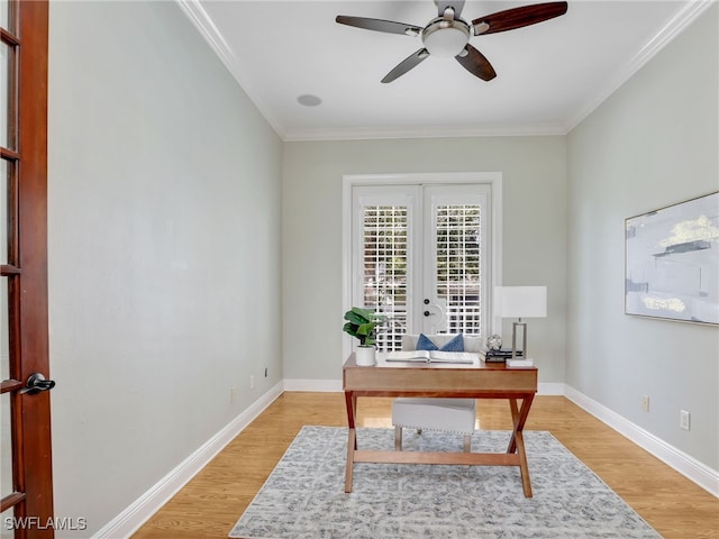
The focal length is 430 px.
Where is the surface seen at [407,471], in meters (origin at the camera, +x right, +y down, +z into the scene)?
(0.30, 1.28, 2.73)

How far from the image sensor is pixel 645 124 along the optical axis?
323 centimetres

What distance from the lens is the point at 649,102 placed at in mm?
3178

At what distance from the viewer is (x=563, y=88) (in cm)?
385

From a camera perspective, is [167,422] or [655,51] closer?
[167,422]

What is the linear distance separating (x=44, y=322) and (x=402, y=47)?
2.86 m

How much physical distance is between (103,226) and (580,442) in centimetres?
349

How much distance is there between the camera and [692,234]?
269 centimetres

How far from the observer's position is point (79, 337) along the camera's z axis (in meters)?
1.75

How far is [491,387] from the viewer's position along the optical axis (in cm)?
241

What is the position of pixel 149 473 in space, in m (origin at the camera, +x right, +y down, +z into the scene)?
(-1.10, 1.07, 2.26)

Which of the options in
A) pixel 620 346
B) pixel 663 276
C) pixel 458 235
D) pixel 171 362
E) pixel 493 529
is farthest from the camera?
pixel 458 235

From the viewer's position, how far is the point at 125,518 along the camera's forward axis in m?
2.03

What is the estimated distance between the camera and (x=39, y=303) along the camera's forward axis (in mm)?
1477

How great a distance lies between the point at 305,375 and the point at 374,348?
2594mm

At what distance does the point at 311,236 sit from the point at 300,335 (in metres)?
1.15

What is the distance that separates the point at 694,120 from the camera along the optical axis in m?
2.70

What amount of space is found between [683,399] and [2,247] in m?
3.65

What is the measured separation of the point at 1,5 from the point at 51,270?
2.85 feet

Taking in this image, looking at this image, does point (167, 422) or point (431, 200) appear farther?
point (431, 200)

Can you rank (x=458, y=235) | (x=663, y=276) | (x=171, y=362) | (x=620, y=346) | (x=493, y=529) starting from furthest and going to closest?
(x=458, y=235), (x=620, y=346), (x=663, y=276), (x=171, y=362), (x=493, y=529)

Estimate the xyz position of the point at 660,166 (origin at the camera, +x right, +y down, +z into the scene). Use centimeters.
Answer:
(214, -73, 305)

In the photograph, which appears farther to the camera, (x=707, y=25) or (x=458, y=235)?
(x=458, y=235)
